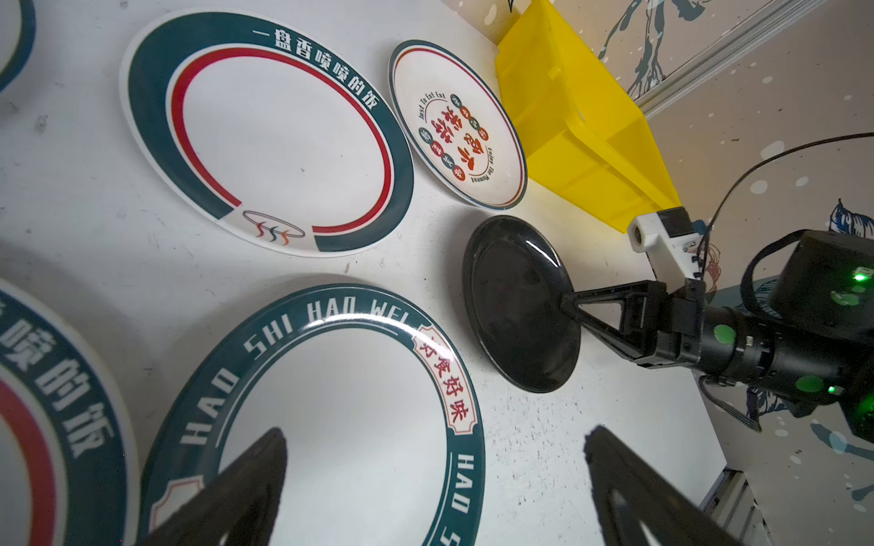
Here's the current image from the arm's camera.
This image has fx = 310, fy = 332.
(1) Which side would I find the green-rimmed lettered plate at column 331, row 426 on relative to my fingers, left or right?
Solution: left
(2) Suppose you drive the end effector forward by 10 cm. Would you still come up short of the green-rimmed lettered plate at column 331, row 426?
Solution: no
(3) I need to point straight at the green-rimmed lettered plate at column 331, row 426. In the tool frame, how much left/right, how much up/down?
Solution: left by 5.8 cm; down by 6.7 cm
